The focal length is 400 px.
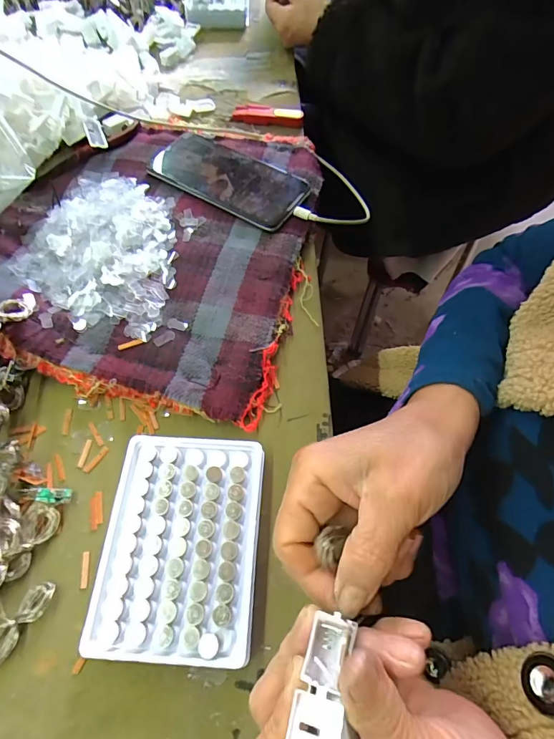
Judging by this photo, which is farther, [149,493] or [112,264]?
[112,264]

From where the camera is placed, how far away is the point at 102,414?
314 millimetres

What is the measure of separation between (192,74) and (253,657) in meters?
0.67

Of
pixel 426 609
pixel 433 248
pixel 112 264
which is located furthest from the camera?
pixel 433 248

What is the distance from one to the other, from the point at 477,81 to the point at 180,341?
1.445 feet

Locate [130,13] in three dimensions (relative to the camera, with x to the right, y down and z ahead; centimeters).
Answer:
(-22.1, -53.8, 61.0)

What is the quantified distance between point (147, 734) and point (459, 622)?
0.745 feet

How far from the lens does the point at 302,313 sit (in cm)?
35.4

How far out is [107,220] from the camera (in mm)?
374

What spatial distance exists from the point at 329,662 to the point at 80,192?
1.427 feet

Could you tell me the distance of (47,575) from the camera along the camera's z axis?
0.26m

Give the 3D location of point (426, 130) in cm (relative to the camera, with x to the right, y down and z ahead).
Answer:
(17.9, -28.6, 48.5)

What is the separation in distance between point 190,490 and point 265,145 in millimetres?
375

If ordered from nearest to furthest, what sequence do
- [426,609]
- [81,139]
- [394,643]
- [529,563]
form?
[394,643]
[529,563]
[426,609]
[81,139]

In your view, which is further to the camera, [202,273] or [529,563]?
[202,273]

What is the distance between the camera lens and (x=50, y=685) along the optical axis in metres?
0.23

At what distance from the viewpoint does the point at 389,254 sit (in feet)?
2.38

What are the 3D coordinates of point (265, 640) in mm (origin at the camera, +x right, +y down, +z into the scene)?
(-7, 164, 245)

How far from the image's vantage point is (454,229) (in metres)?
0.69

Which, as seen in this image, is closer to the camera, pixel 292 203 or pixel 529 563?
pixel 529 563

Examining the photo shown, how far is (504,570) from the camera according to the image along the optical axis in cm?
23.3

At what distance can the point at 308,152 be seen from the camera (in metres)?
0.44

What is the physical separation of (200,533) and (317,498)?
0.322ft
